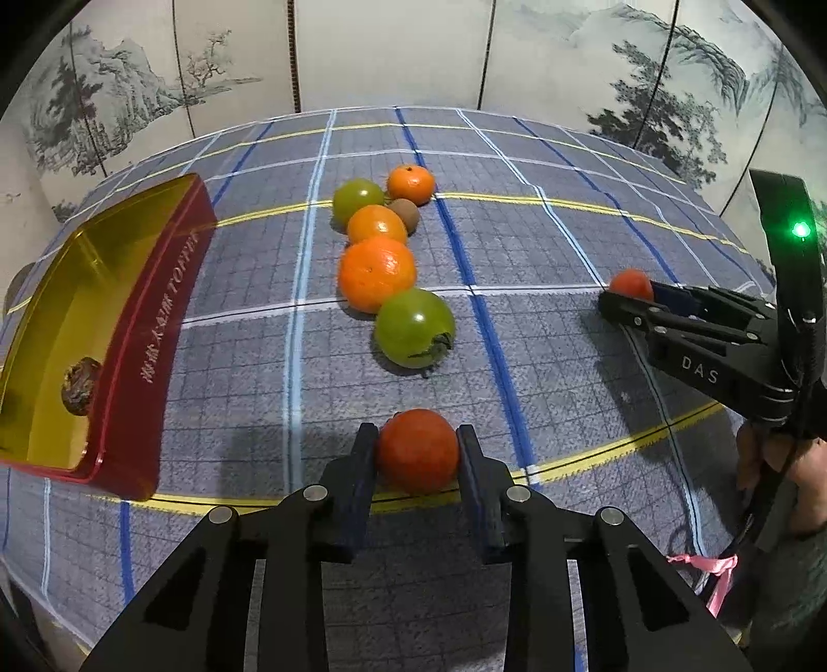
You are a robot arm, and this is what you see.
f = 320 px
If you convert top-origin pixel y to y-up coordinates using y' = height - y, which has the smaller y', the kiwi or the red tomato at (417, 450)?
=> the red tomato
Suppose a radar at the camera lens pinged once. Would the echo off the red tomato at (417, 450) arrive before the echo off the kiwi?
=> yes
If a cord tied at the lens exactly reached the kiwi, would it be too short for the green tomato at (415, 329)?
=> no
